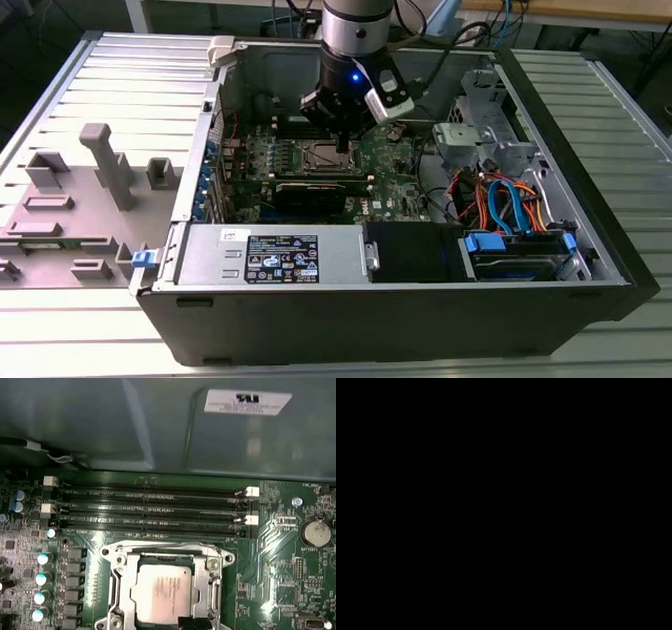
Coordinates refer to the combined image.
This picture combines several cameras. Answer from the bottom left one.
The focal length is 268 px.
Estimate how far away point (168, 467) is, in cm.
19.6
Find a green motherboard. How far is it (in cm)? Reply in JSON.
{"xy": [282, 573], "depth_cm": 20.4}
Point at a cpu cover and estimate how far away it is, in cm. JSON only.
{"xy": [120, 576], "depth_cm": 20.0}
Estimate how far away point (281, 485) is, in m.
0.21
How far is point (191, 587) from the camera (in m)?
0.20
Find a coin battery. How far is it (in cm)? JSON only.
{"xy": [315, 533], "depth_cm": 20.1}
